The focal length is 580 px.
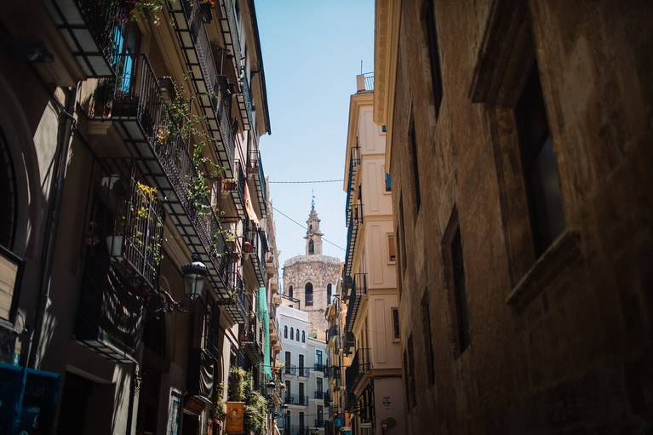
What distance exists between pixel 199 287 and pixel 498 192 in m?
6.70

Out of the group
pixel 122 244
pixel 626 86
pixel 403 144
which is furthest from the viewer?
pixel 403 144

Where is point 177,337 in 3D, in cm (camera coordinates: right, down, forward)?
(-354, 285, 1381)

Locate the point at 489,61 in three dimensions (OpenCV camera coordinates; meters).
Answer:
(1.46, -1.40, 5.24)

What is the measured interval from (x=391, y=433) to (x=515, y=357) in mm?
18678

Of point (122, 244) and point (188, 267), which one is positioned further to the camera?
point (188, 267)

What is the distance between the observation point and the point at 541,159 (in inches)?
193

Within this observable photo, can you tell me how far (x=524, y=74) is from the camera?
205 inches

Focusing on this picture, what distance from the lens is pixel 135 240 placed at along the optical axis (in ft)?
29.1

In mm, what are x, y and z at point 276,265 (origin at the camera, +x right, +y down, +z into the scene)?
(-4070, 3863, 47156)

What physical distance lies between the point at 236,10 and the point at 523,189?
18.4 m

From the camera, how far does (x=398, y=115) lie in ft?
52.1

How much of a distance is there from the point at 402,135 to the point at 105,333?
8839 mm

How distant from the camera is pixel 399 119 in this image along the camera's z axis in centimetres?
1530

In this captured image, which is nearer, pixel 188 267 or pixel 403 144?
pixel 188 267

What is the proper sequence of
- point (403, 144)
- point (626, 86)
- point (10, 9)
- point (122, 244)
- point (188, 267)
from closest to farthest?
point (626, 86)
point (10, 9)
point (122, 244)
point (188, 267)
point (403, 144)

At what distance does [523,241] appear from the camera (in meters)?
5.13

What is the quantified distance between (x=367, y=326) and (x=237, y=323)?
672 cm

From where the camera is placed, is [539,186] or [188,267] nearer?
[539,186]

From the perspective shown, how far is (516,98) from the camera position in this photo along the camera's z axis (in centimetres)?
546

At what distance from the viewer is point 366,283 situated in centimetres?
2672

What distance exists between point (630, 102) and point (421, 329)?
10259mm

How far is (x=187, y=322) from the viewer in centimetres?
1491
